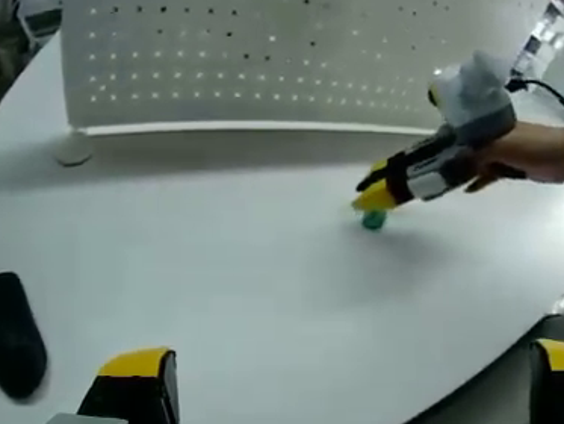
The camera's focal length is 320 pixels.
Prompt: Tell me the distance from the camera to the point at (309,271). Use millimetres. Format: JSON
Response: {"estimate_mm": 291}

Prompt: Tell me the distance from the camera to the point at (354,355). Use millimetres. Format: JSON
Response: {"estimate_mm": 241}

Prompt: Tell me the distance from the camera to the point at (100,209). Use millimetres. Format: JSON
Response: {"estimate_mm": 283}

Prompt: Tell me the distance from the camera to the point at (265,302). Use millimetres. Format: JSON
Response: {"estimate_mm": 261}

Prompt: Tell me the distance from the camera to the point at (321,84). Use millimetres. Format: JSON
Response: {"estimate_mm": 399}

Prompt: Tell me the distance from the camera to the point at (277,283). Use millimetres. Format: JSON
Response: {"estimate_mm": 275}

